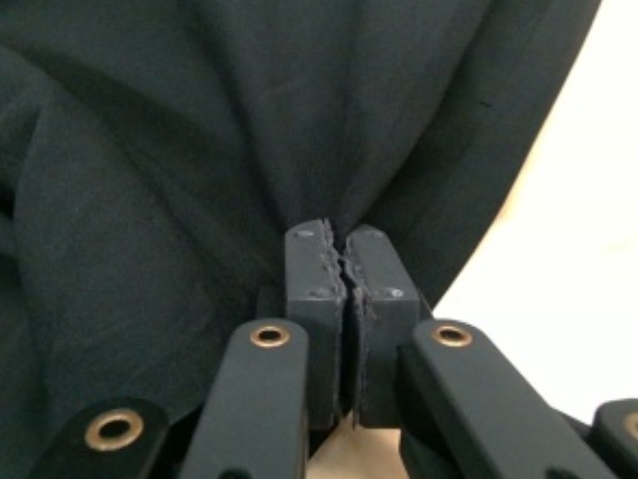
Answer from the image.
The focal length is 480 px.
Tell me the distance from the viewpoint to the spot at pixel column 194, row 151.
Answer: 0.145 metres
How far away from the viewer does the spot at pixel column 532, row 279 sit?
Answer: 0.134 metres
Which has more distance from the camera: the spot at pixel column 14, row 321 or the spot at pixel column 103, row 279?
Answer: The spot at pixel column 14, row 321
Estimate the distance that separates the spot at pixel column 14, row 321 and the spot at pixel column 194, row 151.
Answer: 0.072 metres
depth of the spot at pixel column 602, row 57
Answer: 0.153 metres
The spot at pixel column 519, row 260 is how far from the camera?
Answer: 0.134 metres
